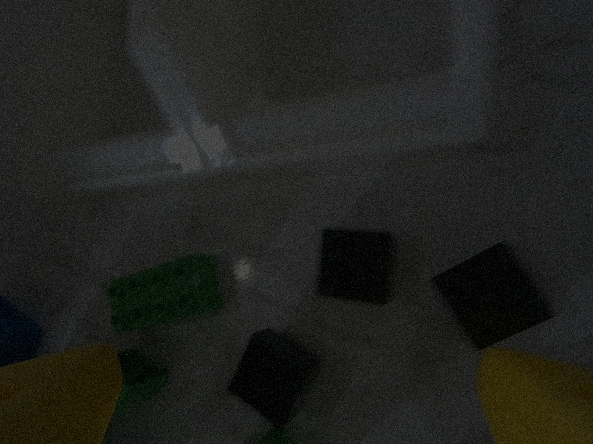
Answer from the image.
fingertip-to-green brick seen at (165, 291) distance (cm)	12.3
